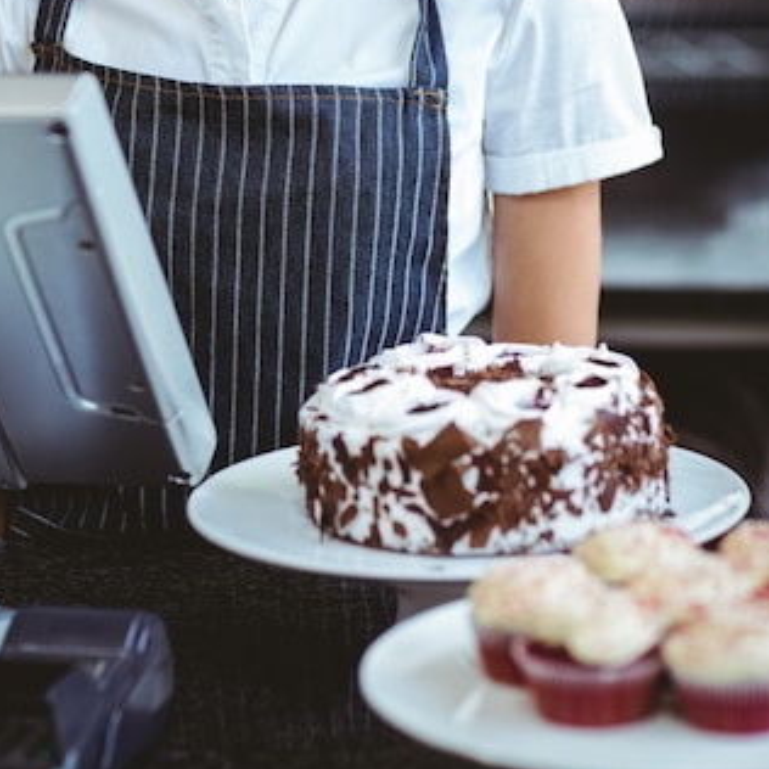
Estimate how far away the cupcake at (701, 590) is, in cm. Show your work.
Edges: (628, 588), (757, 581)
Real size ~ 6.2 cm
Size in pixels = sqrt((757 - 628)**2 + (588 - 581)**2) = 129 px
Focal length ~ 2310 px
Distance = focal length * real size / size in pixels = 2310 * 6.2 / 129 = 111.0 cm
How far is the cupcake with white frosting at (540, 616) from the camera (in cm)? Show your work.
Edges: (483, 670), (589, 570)
Real size ~ 7.0 cm
Size in pixels = sqrt((589 - 483)**2 + (670 - 570)**2) = 146 px
Distance = focal length * real size / size in pixels = 2310 * 7.0 / 146 = 110.8 cm
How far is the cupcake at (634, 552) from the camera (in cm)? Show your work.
Edges: (587, 568), (679, 529)
Real size ~ 5.0 cm
Size in pixels = sqrt((679 - 587)**2 + (568 - 529)**2) = 100 px
Distance = focal length * real size / size in pixels = 2310 * 5.0 / 100 = 115.5 cm
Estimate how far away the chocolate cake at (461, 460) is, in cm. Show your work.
Edges: (298, 446), (668, 446)
Real size ~ 21.6 cm
Size in pixels = 668 - 298 = 370 px
Distance = focal length * real size / size in pixels = 2310 * 21.6 / 370 = 134.9 cm
